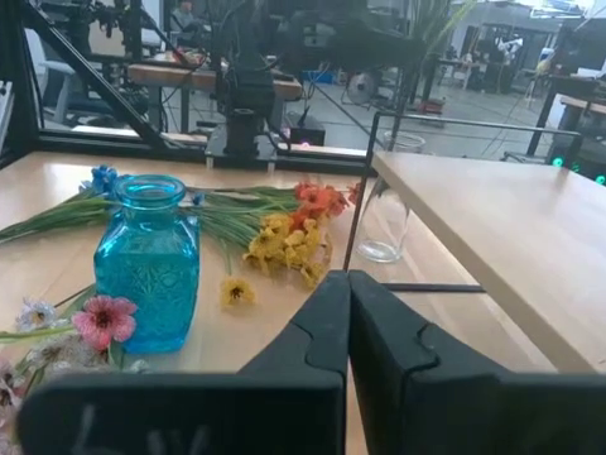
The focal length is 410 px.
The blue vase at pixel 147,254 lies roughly 191 millimeters from the fingertips.
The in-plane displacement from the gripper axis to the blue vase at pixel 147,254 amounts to 112 millimeters left and 53 millimeters down.
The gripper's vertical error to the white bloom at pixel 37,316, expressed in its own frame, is 118 millimeters down.
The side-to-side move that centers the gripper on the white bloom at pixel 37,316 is 217 millimeters left.
